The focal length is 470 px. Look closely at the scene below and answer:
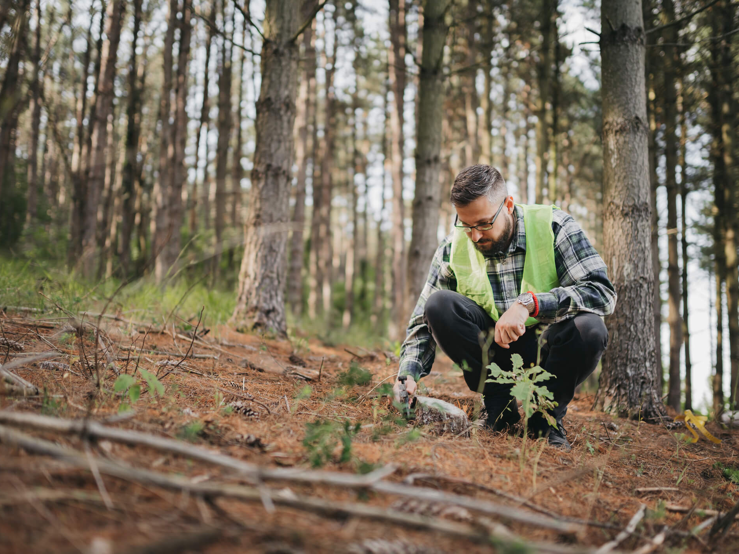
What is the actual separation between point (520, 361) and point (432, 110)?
458 centimetres

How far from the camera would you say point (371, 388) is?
3.09 meters

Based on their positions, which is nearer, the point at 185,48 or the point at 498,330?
the point at 498,330

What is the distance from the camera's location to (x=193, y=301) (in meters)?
5.77

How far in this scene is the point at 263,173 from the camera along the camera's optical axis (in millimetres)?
5257

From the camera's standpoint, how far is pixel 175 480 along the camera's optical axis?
1.17 metres

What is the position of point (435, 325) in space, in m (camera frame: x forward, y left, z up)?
(2.71, -0.38, -0.28)

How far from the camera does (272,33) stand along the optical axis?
5.27 metres

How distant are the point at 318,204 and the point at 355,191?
6615 mm

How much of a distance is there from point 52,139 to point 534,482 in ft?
78.7

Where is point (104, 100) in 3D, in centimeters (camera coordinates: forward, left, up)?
(808, 445, 297)

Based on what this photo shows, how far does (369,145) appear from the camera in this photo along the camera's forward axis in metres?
22.8

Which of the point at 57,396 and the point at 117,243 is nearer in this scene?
the point at 57,396

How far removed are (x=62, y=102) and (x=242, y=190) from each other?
21444mm

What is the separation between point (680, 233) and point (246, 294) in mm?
7588

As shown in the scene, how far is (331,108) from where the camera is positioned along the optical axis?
48.3 ft

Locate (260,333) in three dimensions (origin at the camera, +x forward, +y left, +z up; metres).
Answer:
(5.00, 1.14, -0.59)

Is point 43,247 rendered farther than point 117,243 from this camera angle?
No

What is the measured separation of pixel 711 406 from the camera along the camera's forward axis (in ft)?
19.7

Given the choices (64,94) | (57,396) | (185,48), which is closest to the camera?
(57,396)

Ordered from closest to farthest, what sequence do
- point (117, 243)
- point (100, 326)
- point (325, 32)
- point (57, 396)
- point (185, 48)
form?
1. point (57, 396)
2. point (100, 326)
3. point (185, 48)
4. point (325, 32)
5. point (117, 243)

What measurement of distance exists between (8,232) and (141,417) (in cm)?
1284

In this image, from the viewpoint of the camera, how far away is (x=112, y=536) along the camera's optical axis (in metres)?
1.06
